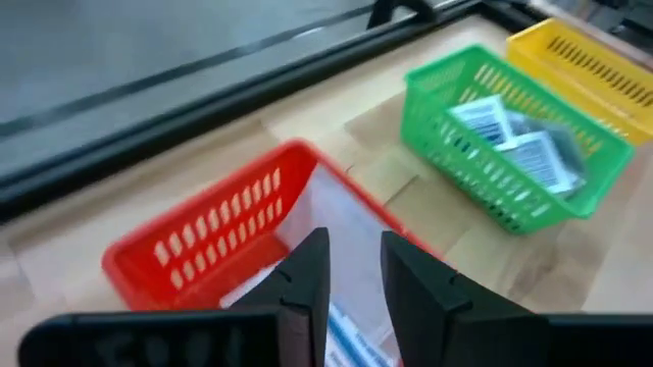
To bring the blue-striped packet at (352, 342) to the red bin at (205, 245), should the robot move it toward the left or the right side of the image? Answer in JSON.
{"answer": "left"}

Would moving the gripper ahead by 7.5cm carry its fingertips past the blue-striped packet at (352, 342)? Answer in JSON.
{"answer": true}

When the blue-striped packet at (352, 342) is moved to the red bin at (205, 245), is the motion up or down in the image? Answer in JSON.
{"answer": "up"}

